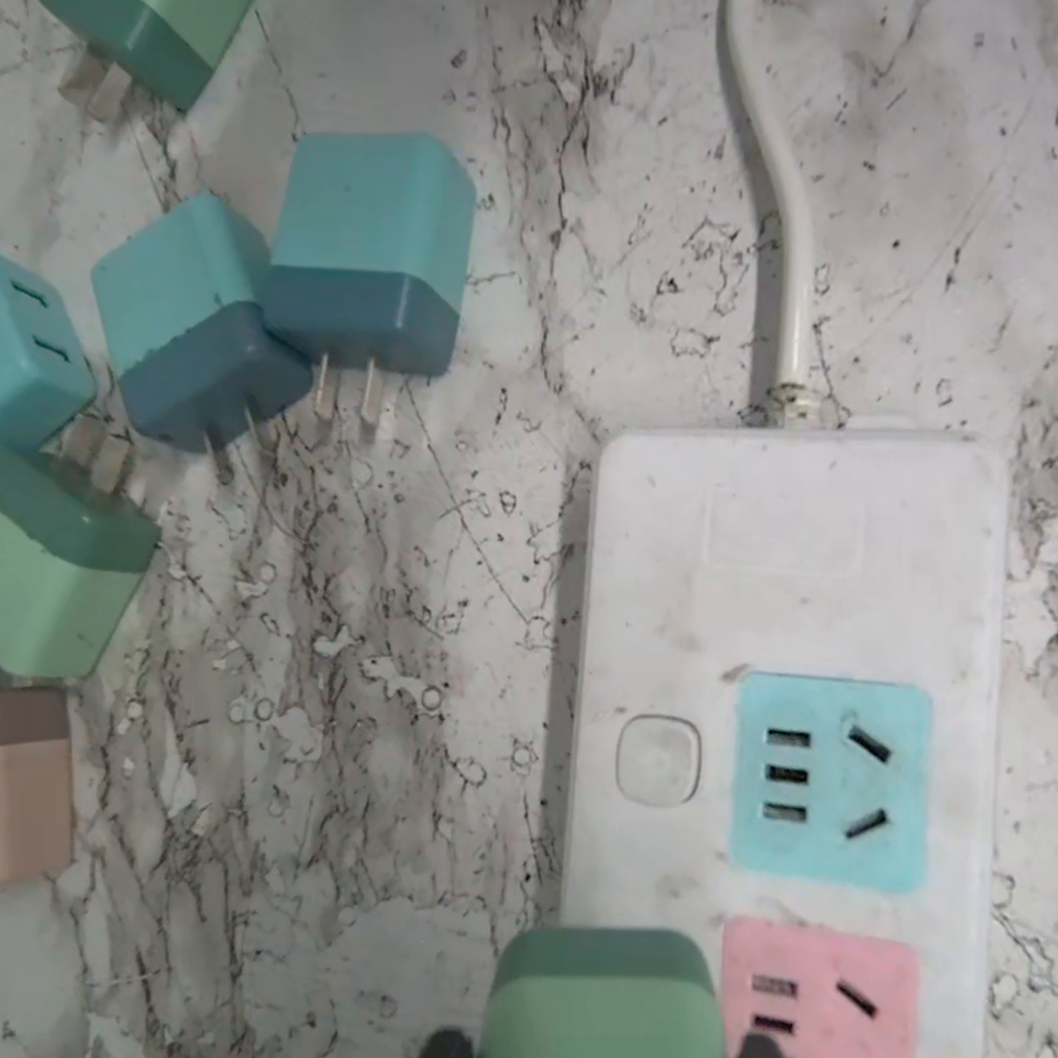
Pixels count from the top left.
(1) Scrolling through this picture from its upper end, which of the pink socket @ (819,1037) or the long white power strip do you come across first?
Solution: the long white power strip
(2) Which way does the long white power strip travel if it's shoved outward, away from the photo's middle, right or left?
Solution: right
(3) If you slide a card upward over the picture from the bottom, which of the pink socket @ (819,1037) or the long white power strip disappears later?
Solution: the long white power strip
